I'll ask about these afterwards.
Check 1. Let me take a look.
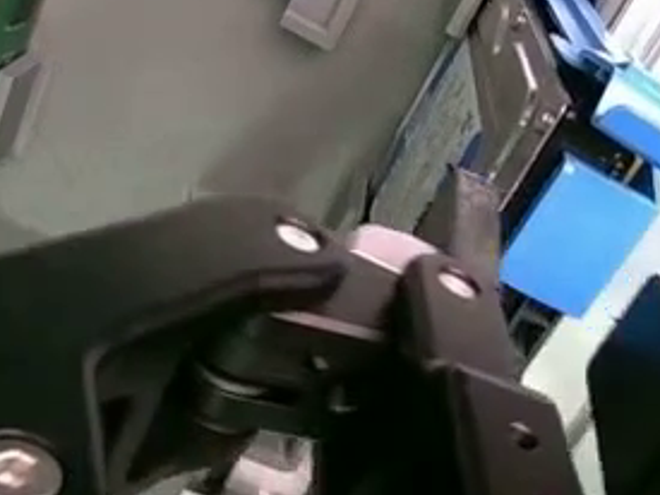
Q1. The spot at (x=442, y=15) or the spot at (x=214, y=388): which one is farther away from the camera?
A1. The spot at (x=442, y=15).

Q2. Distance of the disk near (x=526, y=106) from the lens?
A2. 177 millimeters.

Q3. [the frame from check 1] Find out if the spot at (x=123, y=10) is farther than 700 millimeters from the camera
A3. No.

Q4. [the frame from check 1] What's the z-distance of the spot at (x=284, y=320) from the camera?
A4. 108 millimeters.

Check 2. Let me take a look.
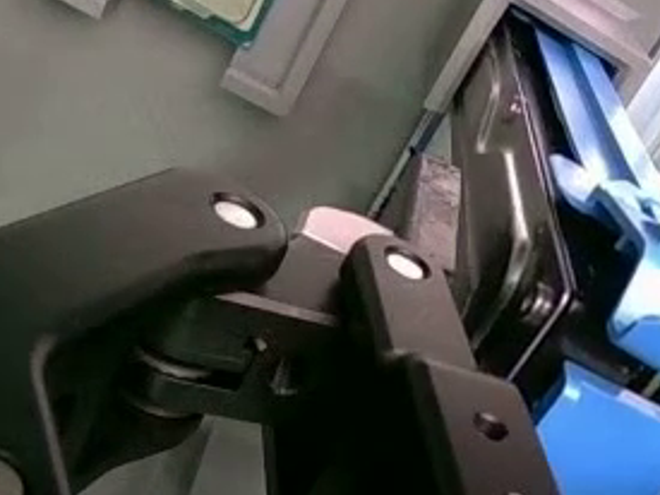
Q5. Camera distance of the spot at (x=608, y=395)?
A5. 101 millimeters.

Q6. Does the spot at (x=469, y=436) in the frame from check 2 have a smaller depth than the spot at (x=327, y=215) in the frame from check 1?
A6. Yes.

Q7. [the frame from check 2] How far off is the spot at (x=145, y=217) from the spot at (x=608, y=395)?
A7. 54 millimeters.

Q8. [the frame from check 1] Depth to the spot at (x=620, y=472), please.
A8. 130 millimeters.

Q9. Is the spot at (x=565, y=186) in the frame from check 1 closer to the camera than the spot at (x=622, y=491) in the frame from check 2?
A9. No.

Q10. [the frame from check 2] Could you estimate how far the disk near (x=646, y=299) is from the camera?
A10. 93 millimeters.

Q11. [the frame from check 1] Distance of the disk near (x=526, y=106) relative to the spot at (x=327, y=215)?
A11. 163 millimeters.

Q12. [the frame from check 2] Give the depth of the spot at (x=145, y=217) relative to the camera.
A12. 106 millimeters.

